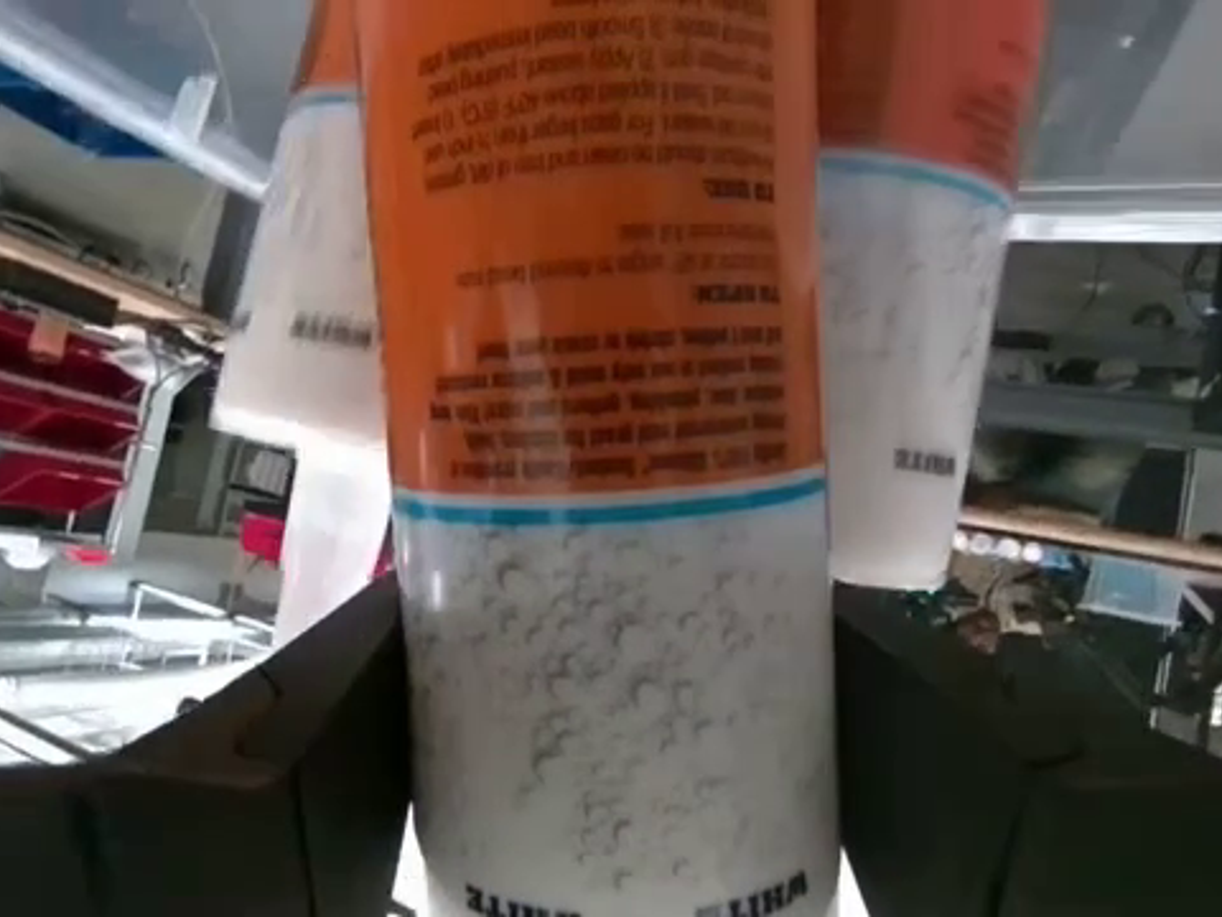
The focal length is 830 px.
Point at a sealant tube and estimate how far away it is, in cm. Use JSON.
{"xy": [594, 128], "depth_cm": 7.0}
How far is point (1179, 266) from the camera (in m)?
2.13
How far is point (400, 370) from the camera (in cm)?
8.1
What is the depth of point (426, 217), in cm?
7.6
